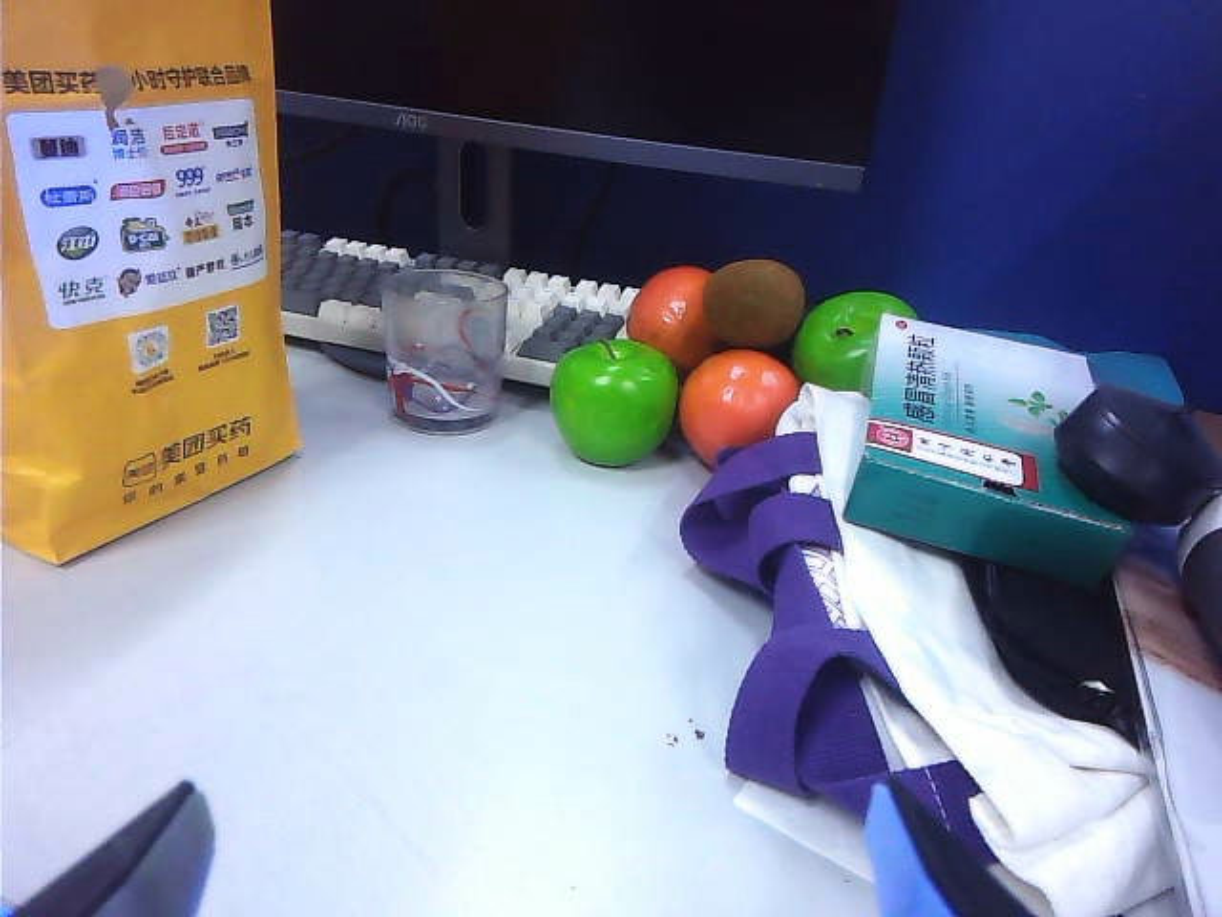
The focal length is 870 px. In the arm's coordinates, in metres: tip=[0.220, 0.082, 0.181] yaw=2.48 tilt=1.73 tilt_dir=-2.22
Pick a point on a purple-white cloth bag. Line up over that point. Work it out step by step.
Purple-white cloth bag: at (858, 639)
Spot straight below the gripper: below the picture
Offset right in the picture ≈ 0.103 m
Offset up in the picture ≈ 0.202 m
Picture right, in the arm's axes = (cos(yaw), sin(yaw)) = (cos(2.48), sin(2.48)) = (-0.789, 0.614)
Picture up, in the arm's axes = (-sin(yaw), cos(yaw)) = (-0.614, -0.789)
Move = offset right · picture right + offset up · picture up = 0.103 · (-0.789, 0.614) + 0.202 · (-0.614, -0.789) = (-0.205, -0.096) m
Target = tip + move = (0.220, 0.082) + (-0.205, -0.096) = (0.015, -0.014) m
Distance to move = √((-0.205)² + (-0.096)²) = 0.226 m
Lined up already (within 0.02 m)? 0.226 ≥ 0.02, so no
